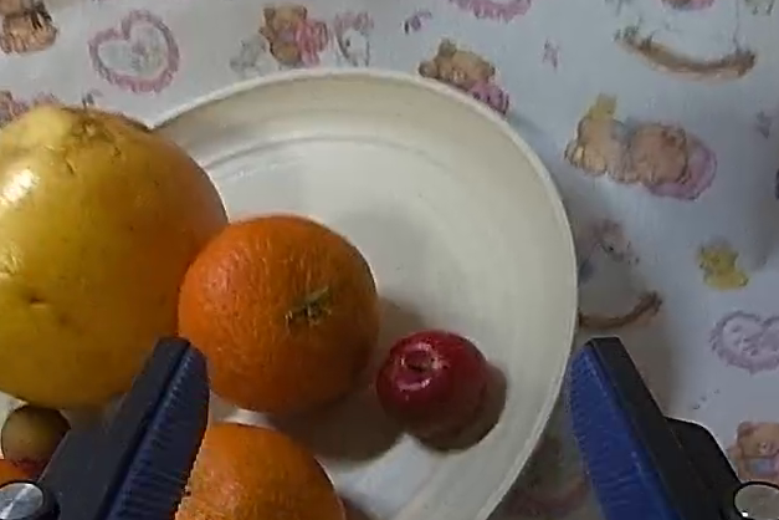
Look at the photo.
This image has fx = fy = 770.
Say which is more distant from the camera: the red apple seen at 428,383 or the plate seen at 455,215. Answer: The plate.
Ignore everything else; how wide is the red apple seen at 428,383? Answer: Roughly 2.5 centimeters.
